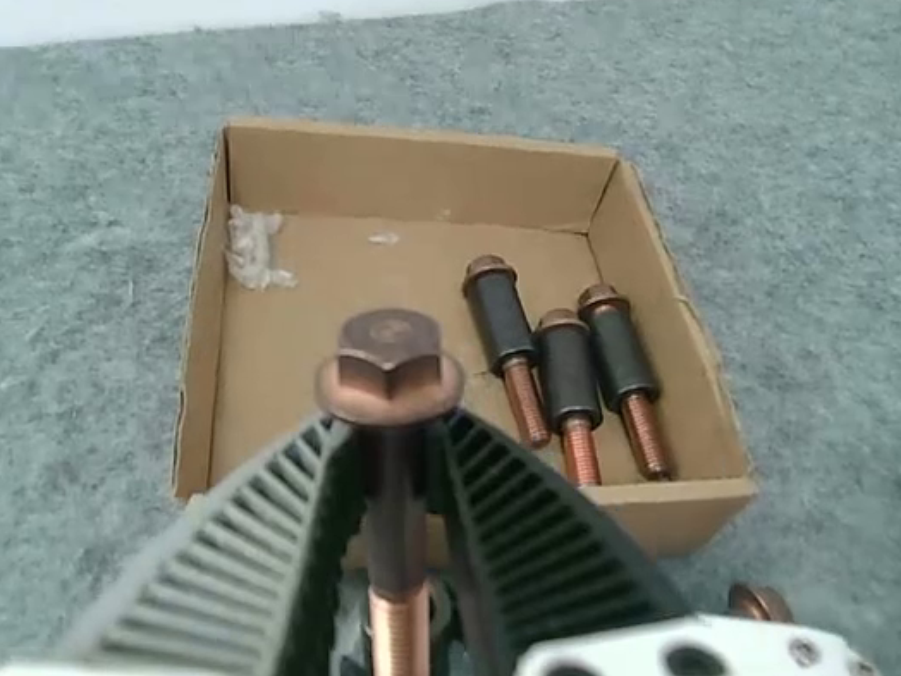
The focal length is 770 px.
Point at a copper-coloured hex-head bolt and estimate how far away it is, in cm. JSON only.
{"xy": [626, 377], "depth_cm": 26.3}
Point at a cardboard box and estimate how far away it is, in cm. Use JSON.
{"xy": [561, 208], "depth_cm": 32.3}
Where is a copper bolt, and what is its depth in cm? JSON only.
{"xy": [748, 601], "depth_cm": 21.7}
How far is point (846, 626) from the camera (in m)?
0.230
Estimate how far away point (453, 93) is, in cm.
40.3
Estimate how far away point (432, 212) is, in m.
0.317
